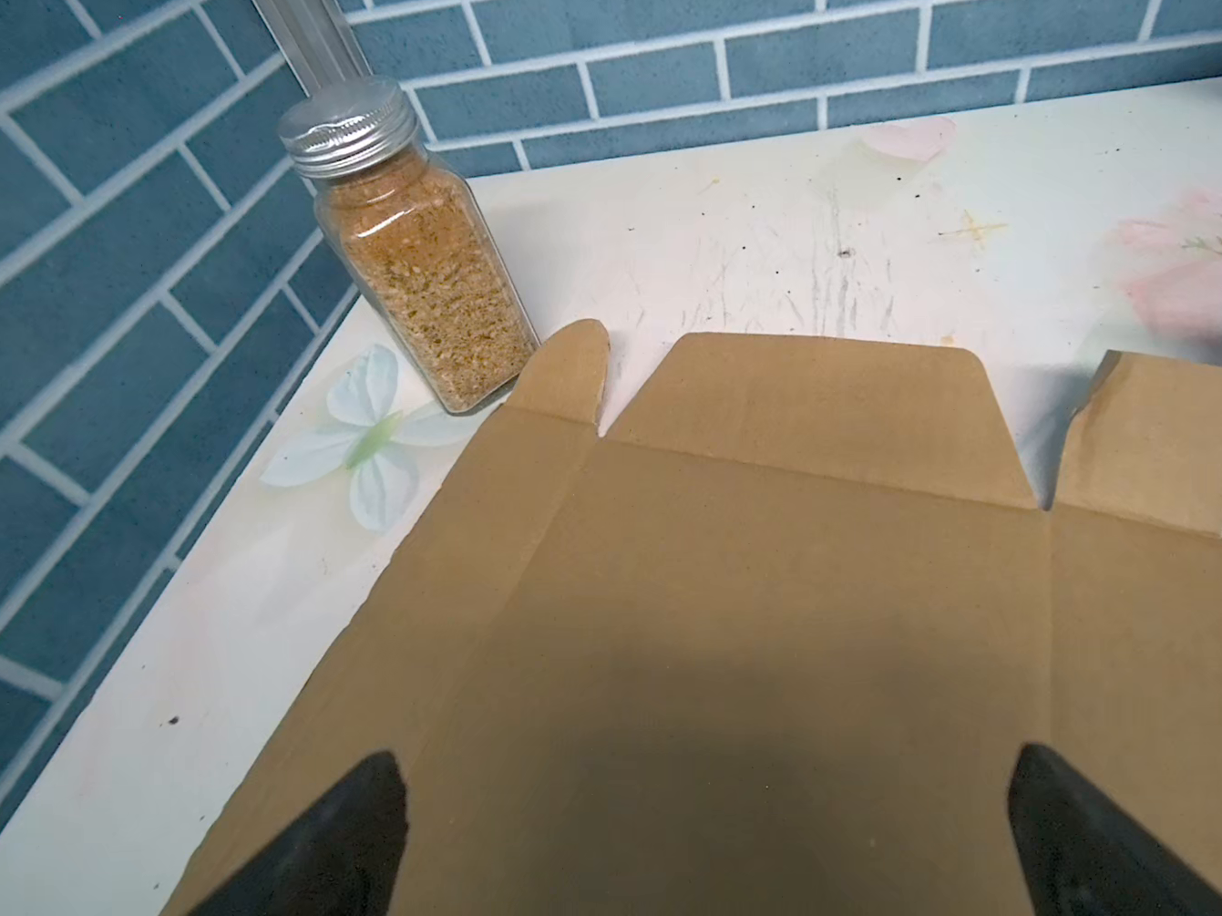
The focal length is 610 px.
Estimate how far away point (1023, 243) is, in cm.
28.4
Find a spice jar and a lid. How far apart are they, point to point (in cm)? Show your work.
Spice jar: at (399, 215), depth ≈ 21.7 cm
Lid: at (344, 128), depth ≈ 19.9 cm
Difference in the image plane ≈ 2.3 cm
Depth difference = 21.7 − 19.9 = 1.8 cm
Straight-line distance = √(difference in the image plane² + depth difference²) = √(2.3² + 1.8²) = 2.9 cm
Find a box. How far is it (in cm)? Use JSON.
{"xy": [709, 652], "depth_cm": 18.8}
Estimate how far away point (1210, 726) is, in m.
0.153
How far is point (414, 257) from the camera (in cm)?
22.6
